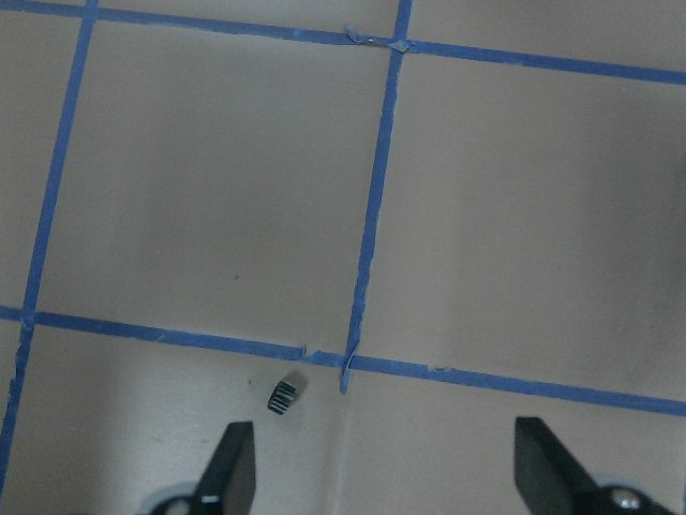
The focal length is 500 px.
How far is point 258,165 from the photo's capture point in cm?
37.3

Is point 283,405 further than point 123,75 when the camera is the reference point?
No

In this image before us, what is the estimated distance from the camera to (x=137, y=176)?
1.233ft

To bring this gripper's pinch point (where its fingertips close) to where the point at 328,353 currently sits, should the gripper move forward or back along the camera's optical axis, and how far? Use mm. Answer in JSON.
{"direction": "forward", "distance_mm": 197}

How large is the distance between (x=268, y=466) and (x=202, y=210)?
0.191m

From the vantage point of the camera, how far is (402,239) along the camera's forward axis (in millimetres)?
363

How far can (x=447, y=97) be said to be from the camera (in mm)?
373

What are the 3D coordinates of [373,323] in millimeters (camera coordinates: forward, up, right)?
(357, -50, 17)

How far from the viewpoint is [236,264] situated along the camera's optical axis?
1.200 feet

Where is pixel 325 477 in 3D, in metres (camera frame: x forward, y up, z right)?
(0.347, -0.157, -0.017)

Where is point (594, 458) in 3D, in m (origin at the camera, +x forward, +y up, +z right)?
(0.343, -0.142, 0.170)

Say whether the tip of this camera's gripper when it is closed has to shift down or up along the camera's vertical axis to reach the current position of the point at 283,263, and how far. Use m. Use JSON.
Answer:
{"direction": "up", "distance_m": 0.053}

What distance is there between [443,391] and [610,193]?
0.617 ft

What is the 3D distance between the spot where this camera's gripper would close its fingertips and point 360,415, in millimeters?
199

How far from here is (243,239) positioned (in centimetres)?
36.7

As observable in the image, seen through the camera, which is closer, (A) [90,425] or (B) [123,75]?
(A) [90,425]

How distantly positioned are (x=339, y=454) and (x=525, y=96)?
0.295m

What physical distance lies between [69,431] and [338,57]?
341mm

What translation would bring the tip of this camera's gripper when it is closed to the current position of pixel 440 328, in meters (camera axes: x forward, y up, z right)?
(0.196, 0.007, 0.054)

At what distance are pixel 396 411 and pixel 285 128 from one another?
223 mm

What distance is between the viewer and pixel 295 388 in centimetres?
35.3

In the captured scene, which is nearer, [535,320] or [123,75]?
[535,320]

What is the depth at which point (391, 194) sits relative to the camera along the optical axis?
0.367 meters

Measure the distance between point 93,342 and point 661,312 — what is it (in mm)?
411

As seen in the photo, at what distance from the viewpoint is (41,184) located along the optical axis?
37.8 cm
